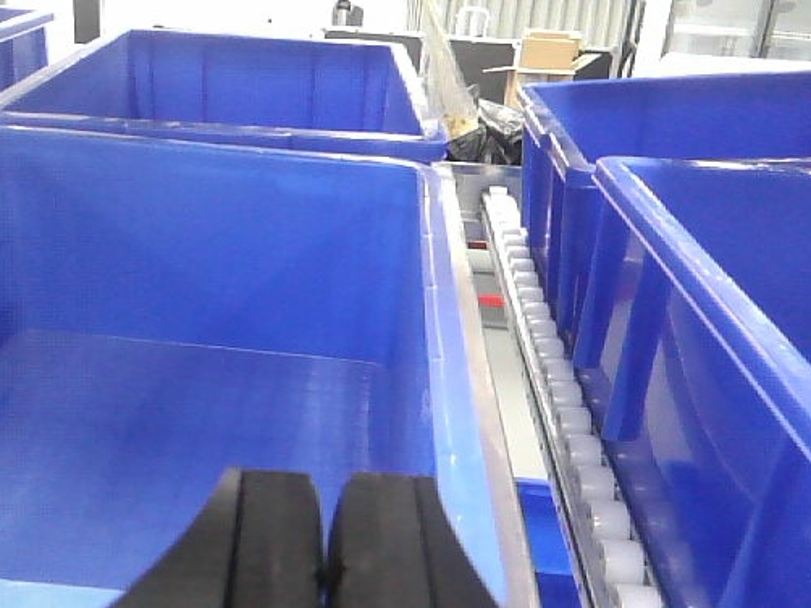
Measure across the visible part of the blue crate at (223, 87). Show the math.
Actual size ~ 34.5 cm
Edges: (43, 71), (426, 105)
Apparent size = sqrt((426 - 43)**2 + (105 - 71)**2) = 385 px
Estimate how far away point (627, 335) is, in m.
0.51
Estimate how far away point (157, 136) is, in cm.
57.1
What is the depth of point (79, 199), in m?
0.57
